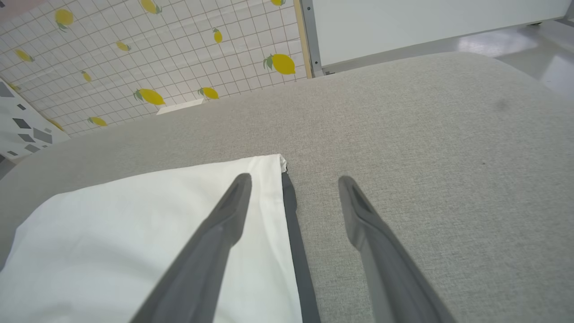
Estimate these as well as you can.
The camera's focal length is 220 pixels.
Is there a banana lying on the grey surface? No, there is no banana on the grey surface.
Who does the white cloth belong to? Can't tell from the photo.
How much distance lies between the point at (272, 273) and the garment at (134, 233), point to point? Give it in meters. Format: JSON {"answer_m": 0.156}
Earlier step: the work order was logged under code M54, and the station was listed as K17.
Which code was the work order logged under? The work order was logged under code M54.
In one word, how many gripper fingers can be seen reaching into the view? Two
